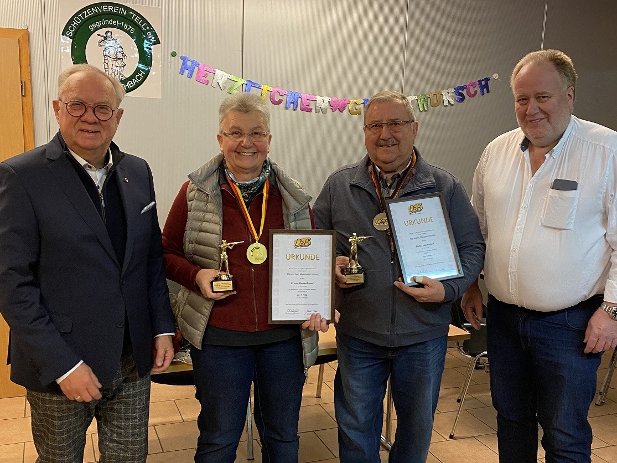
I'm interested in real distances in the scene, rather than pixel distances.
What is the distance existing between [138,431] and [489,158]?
1.74m

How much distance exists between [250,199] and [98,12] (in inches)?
96.4

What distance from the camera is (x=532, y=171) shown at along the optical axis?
2149 mm

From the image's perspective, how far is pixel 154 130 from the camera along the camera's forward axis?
3.99m

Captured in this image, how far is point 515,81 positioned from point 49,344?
1.88 m

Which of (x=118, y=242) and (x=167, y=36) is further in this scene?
(x=167, y=36)

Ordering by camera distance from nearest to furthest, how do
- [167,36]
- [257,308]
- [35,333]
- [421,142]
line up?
[35,333] → [257,308] → [167,36] → [421,142]

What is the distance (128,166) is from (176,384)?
1.38 m

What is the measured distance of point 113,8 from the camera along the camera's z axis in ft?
12.3

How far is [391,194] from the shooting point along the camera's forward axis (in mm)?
2190

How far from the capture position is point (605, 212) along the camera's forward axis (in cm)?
202

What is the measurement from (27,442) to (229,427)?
1.74m

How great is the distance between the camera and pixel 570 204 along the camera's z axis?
200 centimetres

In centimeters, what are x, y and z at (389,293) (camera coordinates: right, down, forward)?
(31, 24, 212)

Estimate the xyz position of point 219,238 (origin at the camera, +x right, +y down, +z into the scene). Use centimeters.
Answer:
(-31, 3, 199)

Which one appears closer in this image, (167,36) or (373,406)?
(373,406)

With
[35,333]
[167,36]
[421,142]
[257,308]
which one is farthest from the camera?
[421,142]

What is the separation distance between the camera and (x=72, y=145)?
1777 millimetres

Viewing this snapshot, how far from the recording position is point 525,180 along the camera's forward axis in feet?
7.05

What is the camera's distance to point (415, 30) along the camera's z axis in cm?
448

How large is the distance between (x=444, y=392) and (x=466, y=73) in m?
2.61

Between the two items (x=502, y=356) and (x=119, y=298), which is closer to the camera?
(x=119, y=298)

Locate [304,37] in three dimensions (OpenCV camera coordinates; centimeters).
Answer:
(-3, -147, 421)
